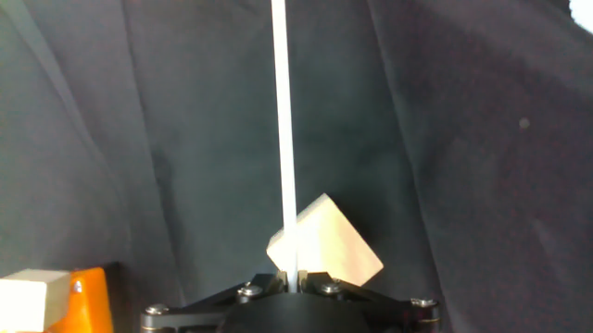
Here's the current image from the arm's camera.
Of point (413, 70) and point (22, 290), point (413, 70) is lower.
